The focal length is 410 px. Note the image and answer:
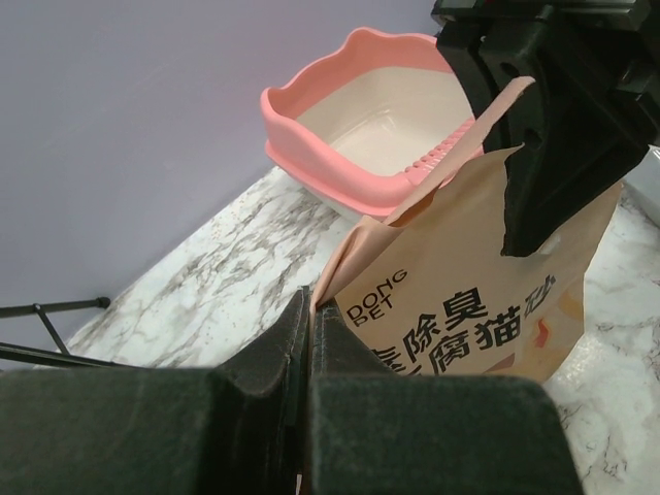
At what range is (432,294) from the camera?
181mm

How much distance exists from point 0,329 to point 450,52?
27.92 inches

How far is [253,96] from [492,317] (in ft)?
1.995

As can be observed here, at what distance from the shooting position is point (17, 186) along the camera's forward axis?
53.1 centimetres

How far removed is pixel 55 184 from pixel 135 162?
111 mm

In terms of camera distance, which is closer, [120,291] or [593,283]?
[593,283]

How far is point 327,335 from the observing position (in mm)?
101

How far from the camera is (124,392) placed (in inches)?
1.30

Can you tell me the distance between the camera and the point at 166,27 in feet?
1.868

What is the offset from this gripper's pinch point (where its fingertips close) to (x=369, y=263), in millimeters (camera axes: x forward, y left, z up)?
(-7, -19, 15)

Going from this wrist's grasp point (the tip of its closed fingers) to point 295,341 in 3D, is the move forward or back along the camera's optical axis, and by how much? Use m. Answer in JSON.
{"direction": "back", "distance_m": 0.052}

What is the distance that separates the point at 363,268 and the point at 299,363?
6.0 cm

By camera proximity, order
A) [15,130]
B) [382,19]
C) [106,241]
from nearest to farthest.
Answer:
[15,130] → [106,241] → [382,19]

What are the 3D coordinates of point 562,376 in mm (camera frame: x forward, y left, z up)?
(347, -199, -108)

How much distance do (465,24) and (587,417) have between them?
31.7 cm

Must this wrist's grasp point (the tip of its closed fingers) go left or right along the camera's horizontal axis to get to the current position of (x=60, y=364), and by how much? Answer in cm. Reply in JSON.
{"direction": "left", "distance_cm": 23.9}

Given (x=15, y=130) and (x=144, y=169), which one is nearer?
(x=15, y=130)

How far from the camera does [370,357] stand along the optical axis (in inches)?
3.45

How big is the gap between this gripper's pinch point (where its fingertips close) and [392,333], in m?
0.043

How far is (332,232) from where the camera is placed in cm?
57.7

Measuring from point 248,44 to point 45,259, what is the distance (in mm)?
453

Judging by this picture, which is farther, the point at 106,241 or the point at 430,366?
the point at 106,241

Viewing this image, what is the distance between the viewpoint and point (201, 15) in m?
0.592

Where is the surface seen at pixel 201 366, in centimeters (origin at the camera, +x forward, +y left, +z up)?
(49.8, 16.2, -14.1)

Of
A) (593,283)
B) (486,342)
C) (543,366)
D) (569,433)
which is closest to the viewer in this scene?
(486,342)

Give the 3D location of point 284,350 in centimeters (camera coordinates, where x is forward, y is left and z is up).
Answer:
(9.2, 1.1, -2.2)

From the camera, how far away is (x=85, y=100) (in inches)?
21.34
